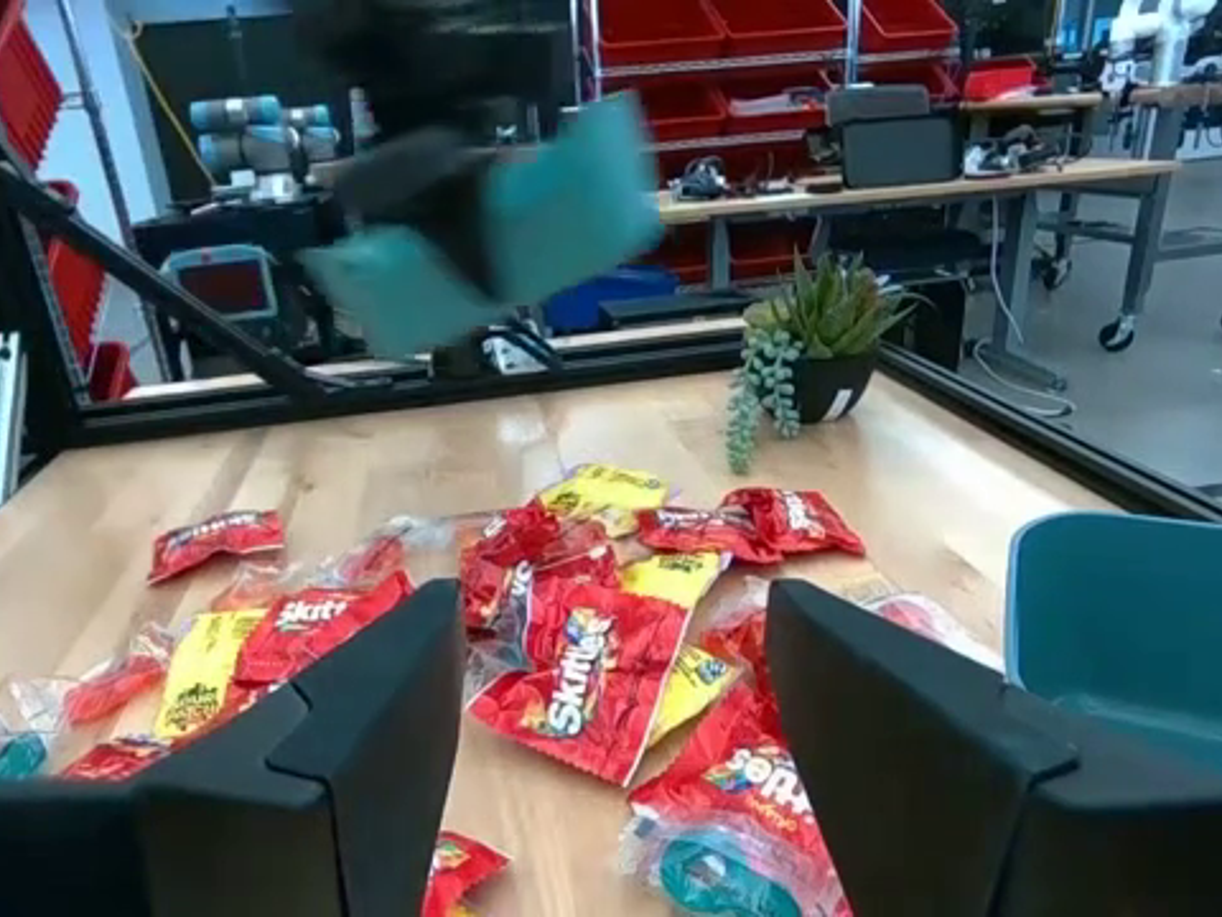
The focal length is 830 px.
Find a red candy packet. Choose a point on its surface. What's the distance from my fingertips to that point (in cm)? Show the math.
Where the fingertips would meet: pixel (623, 608), depth ≈ 10.9 cm
Red candy packet: pixel (240, 533), depth ≈ 51.0 cm
Forward = object depth - fingertip depth = 51.0 - 10.9 = 40.1 cm
Right of the fingertips ≈ -19.7 cm
Down from the fingertips ≈ 2.3 cm
Distance = √(forward² + right² + down²) = √(40.1² + (-19.7)² + 2.3²) = 44.7 cm
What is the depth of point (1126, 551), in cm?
29.4
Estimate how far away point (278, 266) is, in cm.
263.2
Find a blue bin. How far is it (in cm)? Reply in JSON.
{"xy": [1179, 620], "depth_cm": 29.4}
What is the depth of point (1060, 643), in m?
0.310
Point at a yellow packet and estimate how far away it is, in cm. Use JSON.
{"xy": [207, 653], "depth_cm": 38.4}
